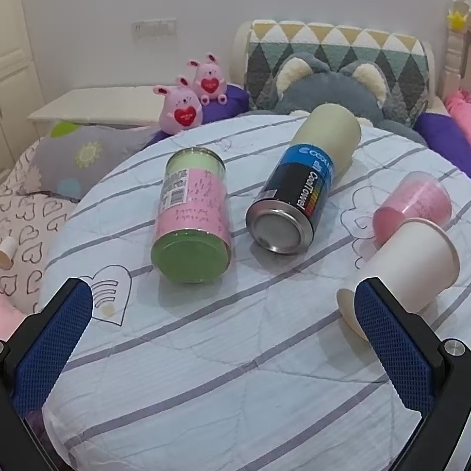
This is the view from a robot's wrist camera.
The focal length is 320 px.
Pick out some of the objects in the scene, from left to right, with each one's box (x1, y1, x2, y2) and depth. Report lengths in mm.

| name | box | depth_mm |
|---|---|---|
| gray pillow | [18, 122, 157, 201] | 1104 |
| blue pillow | [146, 84, 249, 147] | 1032 |
| green pink canister | [151, 147, 231, 283] | 243 |
| pink pig plush toy | [153, 77, 203, 134] | 777 |
| pink pig plush toy | [188, 53, 227, 105] | 967 |
| gray plush toy | [271, 54, 426, 145] | 943 |
| white paper cup | [337, 218, 460, 339] | 196 |
| pink plastic cup | [372, 172, 452, 247] | 263 |

